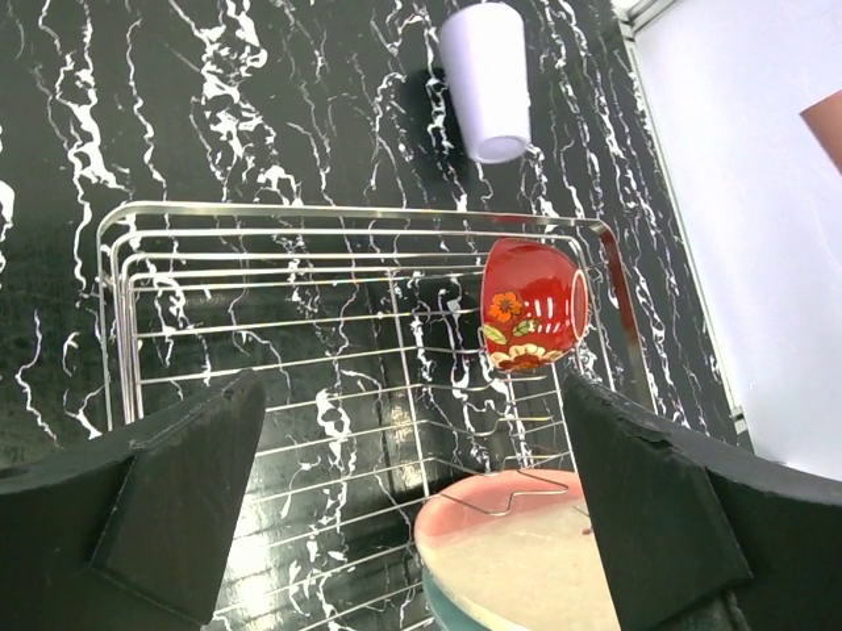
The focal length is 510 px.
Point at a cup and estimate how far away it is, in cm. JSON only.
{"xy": [480, 38], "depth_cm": 47.2}
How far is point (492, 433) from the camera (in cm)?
48.4
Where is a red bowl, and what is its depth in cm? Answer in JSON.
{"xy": [536, 312], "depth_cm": 39.0}
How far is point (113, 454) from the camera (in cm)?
8.4
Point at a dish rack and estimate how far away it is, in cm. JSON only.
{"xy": [349, 305], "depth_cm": 43.6}
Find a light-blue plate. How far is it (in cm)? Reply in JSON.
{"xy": [440, 604], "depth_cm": 31.2}
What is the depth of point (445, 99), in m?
0.546
